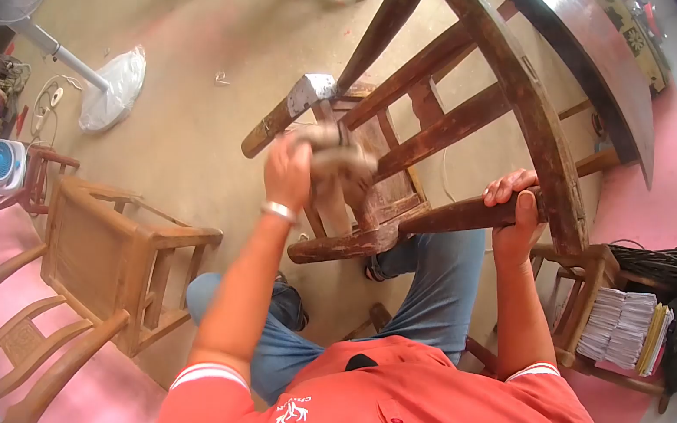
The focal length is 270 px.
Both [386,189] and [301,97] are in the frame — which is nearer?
[301,97]

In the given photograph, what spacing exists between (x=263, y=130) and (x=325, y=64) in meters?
0.51

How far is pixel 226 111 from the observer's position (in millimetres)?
874

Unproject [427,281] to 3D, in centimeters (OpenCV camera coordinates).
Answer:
(17.2, 13.5, 48.1)

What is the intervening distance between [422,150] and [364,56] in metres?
0.22

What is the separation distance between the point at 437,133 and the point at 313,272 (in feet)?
2.23

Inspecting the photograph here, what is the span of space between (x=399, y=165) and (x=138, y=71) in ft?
3.91

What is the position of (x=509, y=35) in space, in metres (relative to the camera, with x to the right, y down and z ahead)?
(0.154, -0.159, 0.163)

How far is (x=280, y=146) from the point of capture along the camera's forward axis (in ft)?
1.15

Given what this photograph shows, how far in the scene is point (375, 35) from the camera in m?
0.34

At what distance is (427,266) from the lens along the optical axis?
1.619 ft

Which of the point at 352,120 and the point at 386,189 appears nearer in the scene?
the point at 352,120

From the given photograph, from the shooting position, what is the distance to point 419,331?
1.506ft

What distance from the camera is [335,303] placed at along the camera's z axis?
896 mm

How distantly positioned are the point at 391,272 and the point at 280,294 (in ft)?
1.03

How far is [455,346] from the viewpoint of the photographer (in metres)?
0.44

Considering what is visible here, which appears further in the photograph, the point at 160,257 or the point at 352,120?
the point at 160,257

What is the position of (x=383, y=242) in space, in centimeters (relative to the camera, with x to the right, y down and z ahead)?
(8.5, 5.8, 49.6)

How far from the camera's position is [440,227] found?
399mm

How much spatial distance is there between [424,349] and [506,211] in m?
0.30

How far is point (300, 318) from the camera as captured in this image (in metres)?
0.73
